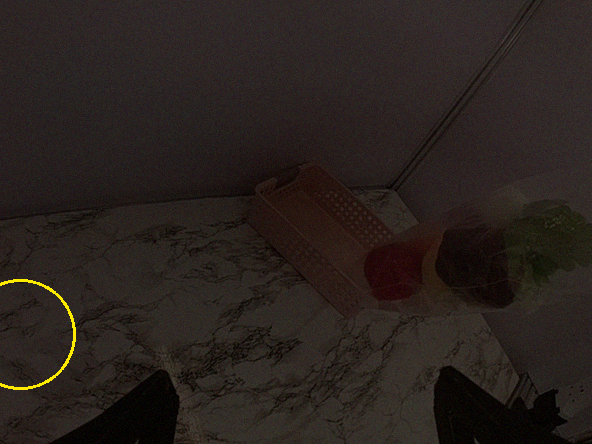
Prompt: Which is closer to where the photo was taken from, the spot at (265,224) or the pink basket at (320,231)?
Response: The spot at (265,224).

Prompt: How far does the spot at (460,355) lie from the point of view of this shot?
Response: 0.614 metres.

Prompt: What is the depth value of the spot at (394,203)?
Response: 0.900 metres.

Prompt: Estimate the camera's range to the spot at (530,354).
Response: 0.670 metres.

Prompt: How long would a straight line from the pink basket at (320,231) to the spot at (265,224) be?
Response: 0.153 metres.

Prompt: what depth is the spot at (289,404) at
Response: 0.403 metres.

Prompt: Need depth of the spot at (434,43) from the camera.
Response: 0.560 metres.

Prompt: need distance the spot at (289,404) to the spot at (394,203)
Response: 0.663 metres.

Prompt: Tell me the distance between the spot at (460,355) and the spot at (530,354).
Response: 0.298 metres.

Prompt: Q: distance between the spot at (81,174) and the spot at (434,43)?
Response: 0.732 metres.

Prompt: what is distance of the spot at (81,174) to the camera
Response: 0.411 metres.

